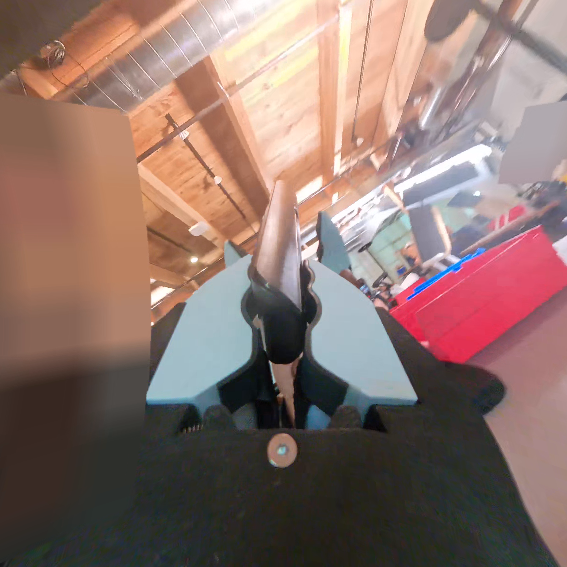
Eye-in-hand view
**How far is the spot at pixel (462,201) from me, looking through this camera (cm)? A rough figure will do. Spell it out.**
two hundred forty-two centimetres

**Checking: how far is the spot at pixel (407,355) from the spot at pixel (271,344) (cm)? A rough figure will do. Spell it out.**
five centimetres

**Can you tell how much farther the camera is from the spot at pixel (303,25) than from the spot at pixel (271,344) (cm)? A rough figure will do. Spell it out.**
two hundred thirty-five centimetres

**Give the depth of the spot at pixel (511,53) relative to the camera. I need it in cm. A rough figure will do. Spell it out.**
three hundred ninety-three centimetres

